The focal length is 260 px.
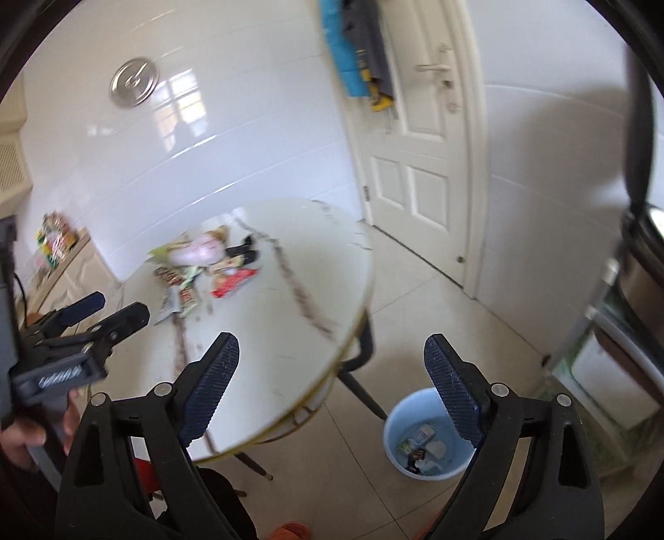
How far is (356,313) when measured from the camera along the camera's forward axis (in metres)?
0.237

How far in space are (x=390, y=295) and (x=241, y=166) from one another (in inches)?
39.52

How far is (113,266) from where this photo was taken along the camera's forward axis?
111.8cm

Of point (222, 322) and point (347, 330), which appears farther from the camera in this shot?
point (222, 322)

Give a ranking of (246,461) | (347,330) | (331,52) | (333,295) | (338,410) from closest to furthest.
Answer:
(347,330) → (333,295) → (246,461) → (338,410) → (331,52)

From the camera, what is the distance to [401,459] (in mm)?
568

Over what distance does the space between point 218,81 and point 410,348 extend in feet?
4.990

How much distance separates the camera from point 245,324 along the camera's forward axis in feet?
0.863

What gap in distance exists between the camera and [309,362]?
0.207 m

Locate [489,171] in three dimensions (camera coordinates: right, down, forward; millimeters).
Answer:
(490, -298, 638)

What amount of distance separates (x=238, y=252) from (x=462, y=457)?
68.0 centimetres

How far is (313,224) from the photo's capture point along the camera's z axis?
402mm

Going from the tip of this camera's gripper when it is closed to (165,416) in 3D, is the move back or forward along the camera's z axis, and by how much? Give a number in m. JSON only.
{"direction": "back", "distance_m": 0.075}

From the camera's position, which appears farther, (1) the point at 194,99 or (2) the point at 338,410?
(1) the point at 194,99

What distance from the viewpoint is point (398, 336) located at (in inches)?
38.00

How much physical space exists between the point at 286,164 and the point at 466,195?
37.97 inches

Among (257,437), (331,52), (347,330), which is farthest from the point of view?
(331,52)

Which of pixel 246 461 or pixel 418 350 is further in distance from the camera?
pixel 418 350

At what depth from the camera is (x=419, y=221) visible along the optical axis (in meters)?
1.160

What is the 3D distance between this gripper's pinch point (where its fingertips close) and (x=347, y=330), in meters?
0.098

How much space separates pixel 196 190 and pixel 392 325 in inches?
46.25

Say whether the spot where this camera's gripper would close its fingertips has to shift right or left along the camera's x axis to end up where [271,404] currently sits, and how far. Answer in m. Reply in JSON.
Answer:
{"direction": "left", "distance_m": 0.049}

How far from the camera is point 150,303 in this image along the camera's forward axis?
35.0 cm

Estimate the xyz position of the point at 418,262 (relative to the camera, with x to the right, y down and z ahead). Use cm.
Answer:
(45.2, -3.1, 126.9)

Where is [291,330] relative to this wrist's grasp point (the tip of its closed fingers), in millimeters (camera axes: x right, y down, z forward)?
(-39, 24, 112)

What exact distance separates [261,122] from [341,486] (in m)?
1.593

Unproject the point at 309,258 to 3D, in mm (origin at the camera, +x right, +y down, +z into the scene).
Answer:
(-26, -12, 328)
